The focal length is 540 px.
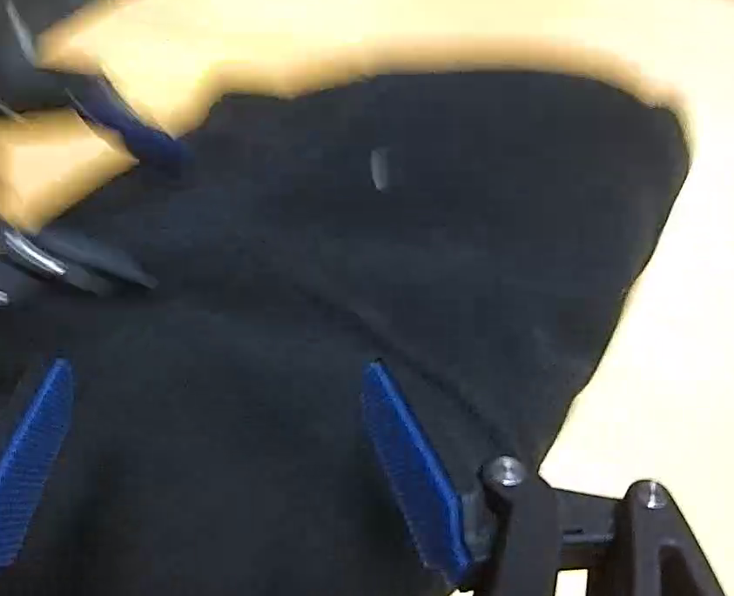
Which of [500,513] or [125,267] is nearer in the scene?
[500,513]

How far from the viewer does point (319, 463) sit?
6.43 inches

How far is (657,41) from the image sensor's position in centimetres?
37.2

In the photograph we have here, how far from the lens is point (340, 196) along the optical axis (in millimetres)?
245

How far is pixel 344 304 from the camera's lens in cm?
20.2

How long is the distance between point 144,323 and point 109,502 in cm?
7.5

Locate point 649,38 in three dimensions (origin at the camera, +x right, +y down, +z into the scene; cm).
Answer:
(26.1, -20.1, 37.4)

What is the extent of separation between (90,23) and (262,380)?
623 mm

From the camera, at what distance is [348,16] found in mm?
445

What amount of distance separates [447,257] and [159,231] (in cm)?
13.2

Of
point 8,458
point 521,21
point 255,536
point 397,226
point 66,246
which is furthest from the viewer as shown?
point 521,21

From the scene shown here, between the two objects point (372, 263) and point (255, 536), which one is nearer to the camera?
point (255, 536)

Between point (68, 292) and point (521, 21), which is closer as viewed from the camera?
point (68, 292)

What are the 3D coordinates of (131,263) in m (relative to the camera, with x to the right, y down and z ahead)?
(-0.098, -0.013, 0.207)

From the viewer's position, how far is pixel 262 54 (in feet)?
1.386

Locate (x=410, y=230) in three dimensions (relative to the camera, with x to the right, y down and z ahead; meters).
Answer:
(0.019, -0.029, 0.231)

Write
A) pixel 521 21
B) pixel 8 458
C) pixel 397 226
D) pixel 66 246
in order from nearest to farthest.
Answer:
pixel 8 458 < pixel 66 246 < pixel 397 226 < pixel 521 21

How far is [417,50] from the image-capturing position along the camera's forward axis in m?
0.394

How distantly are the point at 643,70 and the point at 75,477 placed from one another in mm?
438

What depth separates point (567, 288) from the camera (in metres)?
0.211

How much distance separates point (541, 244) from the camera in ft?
0.737

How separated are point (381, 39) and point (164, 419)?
14.21 inches

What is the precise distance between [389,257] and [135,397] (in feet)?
0.374
